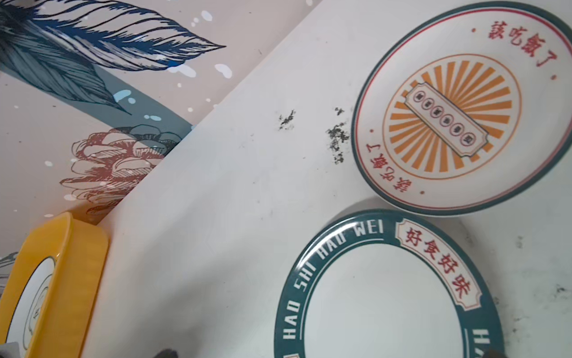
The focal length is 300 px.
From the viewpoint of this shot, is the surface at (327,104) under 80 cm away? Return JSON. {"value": true}
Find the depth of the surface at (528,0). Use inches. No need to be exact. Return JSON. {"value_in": 9}
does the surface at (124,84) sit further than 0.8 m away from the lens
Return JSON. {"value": false}
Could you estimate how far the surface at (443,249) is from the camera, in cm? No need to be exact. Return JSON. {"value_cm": 20}
